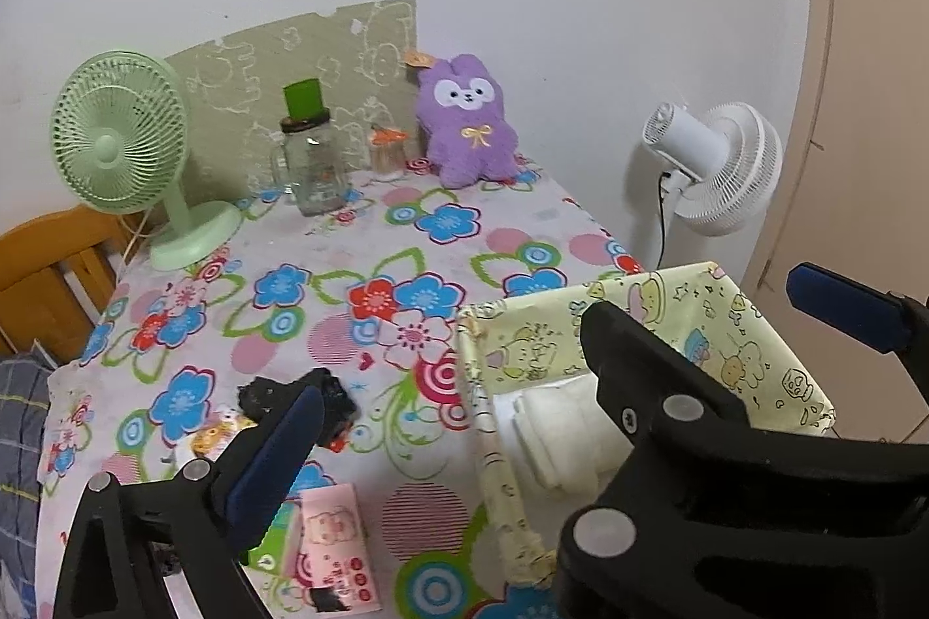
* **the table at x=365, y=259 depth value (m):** 0.448
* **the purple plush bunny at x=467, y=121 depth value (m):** 0.550
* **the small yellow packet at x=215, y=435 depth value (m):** 0.225
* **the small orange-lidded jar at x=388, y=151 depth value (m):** 0.577
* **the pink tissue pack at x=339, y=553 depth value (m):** 0.194
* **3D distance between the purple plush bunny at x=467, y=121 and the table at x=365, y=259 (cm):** 25.0
